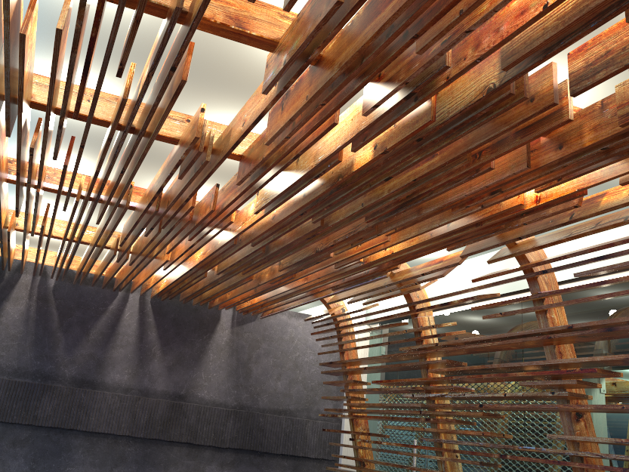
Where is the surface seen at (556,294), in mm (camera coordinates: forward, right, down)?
(4485, 1582, 370)

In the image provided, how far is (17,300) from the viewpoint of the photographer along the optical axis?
802cm

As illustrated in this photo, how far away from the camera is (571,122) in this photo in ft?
10.7

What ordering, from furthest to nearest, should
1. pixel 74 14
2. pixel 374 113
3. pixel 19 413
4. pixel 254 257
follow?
pixel 19 413
pixel 254 257
pixel 74 14
pixel 374 113

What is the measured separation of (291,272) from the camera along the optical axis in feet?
21.0

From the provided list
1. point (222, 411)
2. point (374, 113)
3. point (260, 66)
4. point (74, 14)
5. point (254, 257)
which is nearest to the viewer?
point (374, 113)

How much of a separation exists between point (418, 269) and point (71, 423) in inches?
184

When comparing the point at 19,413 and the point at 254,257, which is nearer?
the point at 254,257

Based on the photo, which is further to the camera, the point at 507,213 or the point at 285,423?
the point at 285,423

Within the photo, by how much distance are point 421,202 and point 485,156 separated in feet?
2.40

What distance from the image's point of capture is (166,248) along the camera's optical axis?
6.59m

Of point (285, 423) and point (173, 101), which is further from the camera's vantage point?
point (285, 423)

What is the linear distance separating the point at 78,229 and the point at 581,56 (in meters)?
5.53

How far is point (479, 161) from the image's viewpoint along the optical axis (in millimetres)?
3467

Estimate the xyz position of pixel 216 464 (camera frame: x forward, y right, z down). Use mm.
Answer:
(8577, -1212, 2769)

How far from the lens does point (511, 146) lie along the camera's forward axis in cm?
323

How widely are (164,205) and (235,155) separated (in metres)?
1.08

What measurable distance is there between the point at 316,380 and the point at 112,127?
645 centimetres

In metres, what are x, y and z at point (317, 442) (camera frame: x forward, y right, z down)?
(9.14, 0.03, 2.66)

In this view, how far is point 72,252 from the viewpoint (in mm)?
6926

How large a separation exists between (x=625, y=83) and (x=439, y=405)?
356 centimetres

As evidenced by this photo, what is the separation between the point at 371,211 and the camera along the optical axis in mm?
4383

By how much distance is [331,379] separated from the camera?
9.42 metres
